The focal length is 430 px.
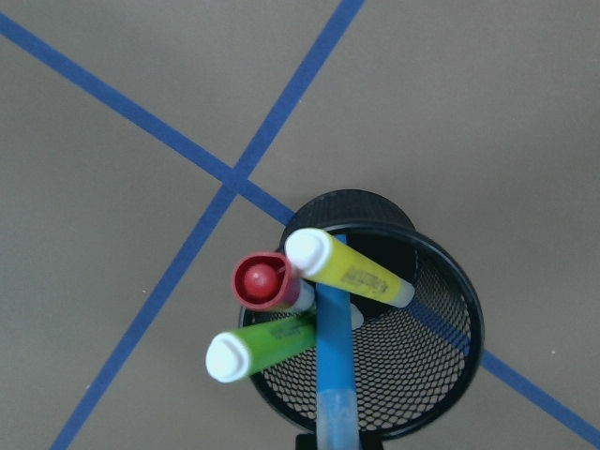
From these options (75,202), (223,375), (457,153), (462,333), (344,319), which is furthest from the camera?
(75,202)

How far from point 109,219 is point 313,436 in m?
0.177

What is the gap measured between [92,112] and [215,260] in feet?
0.353

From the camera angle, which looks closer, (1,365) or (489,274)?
(489,274)

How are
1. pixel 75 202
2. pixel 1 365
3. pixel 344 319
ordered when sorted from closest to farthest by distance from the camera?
pixel 344 319
pixel 75 202
pixel 1 365

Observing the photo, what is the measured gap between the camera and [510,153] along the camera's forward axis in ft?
0.753

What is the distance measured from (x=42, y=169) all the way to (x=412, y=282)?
0.221m

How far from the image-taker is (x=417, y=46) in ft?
0.725

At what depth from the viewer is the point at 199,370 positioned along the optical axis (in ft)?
0.899

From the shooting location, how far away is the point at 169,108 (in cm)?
23.7

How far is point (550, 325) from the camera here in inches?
9.84

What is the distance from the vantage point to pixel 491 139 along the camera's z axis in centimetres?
22.9

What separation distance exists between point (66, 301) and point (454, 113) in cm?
25.4

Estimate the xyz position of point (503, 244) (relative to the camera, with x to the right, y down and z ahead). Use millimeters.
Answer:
(113, 12, 241)

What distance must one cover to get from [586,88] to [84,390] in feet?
1.132

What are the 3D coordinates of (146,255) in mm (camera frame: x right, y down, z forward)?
(-92, 19, 258)

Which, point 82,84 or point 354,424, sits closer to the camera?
point 354,424

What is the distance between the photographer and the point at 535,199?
0.768ft

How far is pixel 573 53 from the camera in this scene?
216 mm

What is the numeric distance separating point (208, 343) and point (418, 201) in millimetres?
153

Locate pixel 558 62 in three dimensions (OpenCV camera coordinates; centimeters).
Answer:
(13.0, -8.1, 21.8)

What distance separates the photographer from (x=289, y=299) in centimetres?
13.2

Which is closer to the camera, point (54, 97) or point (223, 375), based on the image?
point (223, 375)
